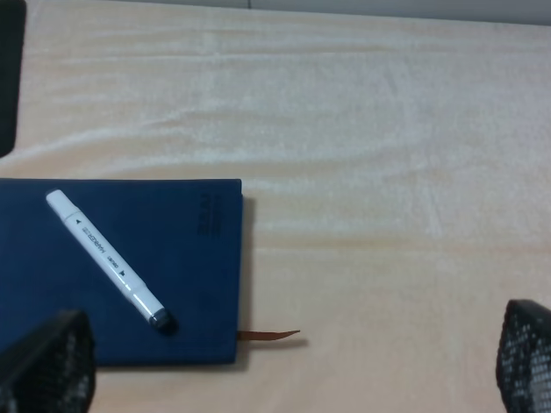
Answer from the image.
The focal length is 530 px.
**Question:** Now find how far the brown ribbon bookmark near (270, 336) is from the pen near (106, 260). I need it in centimeters.
**Answer:** about 12.8 centimeters

**Question:** Please compute the straight-line distance between the notebook near (190, 251) and the surface at (254, 221). I need it in centimeters.
**Answer:** about 6.4 centimeters

**Question:** What is the true 3D distance from the surface at (232, 186) to the surface at (112, 258) (centimeters)?
**Answer:** about 11.4 centimeters

